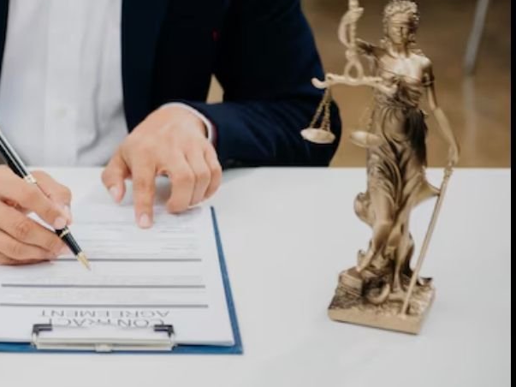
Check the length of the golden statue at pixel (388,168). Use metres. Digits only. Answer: 0.27
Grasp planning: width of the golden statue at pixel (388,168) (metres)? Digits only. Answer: 0.13
